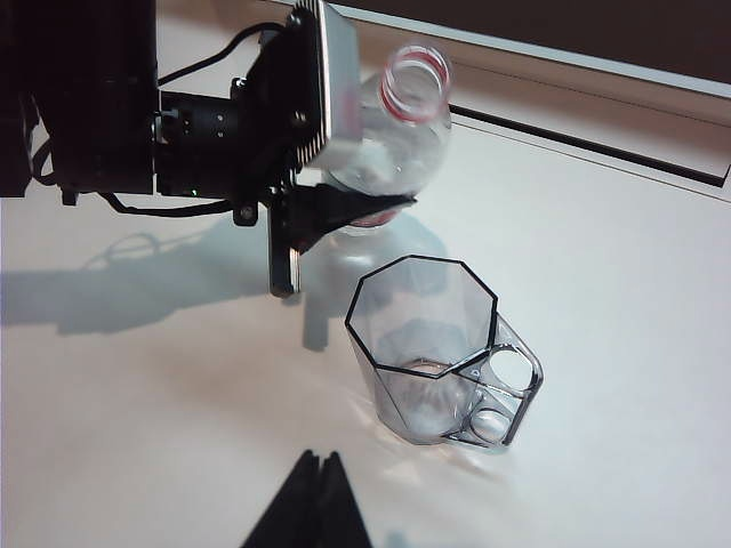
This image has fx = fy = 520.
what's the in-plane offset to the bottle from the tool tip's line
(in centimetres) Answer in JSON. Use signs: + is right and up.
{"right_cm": 2, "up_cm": 2}
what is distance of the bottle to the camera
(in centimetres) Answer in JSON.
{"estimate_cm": 25}
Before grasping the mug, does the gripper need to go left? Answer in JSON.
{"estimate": false}
